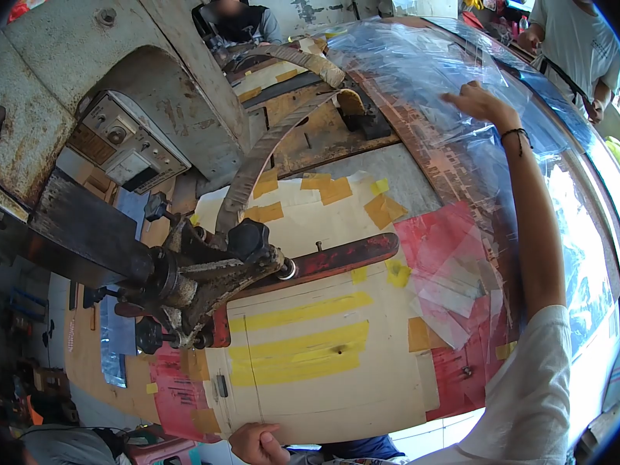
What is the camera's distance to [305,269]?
265 millimetres

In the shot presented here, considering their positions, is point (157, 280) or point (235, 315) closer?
point (157, 280)

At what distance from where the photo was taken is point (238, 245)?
17.6 cm

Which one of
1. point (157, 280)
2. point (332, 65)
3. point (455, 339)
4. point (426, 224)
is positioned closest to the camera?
point (157, 280)

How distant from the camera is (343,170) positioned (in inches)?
15.46

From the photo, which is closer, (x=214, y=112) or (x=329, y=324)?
(x=329, y=324)

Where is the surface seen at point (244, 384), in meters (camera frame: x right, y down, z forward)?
(-0.092, 0.221, 0.284)

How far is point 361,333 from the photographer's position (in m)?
0.280

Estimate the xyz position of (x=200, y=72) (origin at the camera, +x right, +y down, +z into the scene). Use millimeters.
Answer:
(-176, -261, 293)

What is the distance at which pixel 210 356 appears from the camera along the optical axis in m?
0.311

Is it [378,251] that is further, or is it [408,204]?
[408,204]

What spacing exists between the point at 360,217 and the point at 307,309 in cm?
15.1

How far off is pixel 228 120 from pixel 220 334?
1.148 feet

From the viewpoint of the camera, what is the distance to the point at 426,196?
1.099 ft

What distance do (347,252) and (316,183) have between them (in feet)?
0.529

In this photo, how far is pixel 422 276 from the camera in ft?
0.947

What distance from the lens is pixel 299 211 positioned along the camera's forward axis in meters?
0.376

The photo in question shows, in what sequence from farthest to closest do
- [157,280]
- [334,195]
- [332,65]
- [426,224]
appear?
[332,65]
[334,195]
[426,224]
[157,280]

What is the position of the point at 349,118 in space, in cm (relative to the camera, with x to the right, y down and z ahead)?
(7.8, -22.0, 42.1)

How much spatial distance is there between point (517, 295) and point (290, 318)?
325mm

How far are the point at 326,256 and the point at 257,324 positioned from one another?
15.0 centimetres

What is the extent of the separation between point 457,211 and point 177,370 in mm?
520

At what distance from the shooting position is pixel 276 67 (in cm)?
60.1
